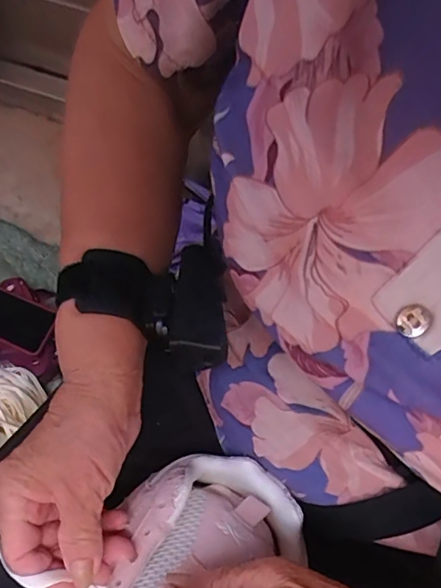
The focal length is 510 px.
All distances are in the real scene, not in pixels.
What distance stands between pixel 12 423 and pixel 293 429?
0.52 metres

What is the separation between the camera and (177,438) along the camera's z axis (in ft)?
1.16

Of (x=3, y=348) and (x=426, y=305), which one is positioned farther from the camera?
(x=3, y=348)

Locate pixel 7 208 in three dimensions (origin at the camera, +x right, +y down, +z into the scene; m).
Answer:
(-0.391, -0.147, 0.951)

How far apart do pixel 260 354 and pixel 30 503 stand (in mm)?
162

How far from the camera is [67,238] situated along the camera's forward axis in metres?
0.29

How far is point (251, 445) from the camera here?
0.33m

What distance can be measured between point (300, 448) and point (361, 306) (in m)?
0.12

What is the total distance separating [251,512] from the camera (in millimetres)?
300

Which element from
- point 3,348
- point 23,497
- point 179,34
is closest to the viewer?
point 23,497

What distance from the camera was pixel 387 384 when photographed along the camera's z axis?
8.58 inches

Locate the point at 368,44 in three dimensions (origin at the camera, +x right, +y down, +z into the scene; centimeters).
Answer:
(4.8, -8.0, 21.0)

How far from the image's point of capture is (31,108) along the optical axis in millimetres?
1131

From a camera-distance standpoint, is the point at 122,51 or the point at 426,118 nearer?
the point at 426,118

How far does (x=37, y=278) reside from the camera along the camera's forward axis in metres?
0.87

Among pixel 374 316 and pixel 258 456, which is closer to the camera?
pixel 374 316

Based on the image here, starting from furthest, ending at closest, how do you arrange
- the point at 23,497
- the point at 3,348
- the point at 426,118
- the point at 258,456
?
the point at 3,348 → the point at 258,456 → the point at 23,497 → the point at 426,118

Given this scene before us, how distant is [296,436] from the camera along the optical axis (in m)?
0.30

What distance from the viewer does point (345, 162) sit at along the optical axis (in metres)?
0.22

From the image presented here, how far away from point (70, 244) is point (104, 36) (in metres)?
0.11

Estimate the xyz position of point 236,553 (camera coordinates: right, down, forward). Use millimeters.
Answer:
(11, 149, 270)

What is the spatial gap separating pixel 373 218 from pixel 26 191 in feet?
2.91

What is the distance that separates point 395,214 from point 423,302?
0.115 feet
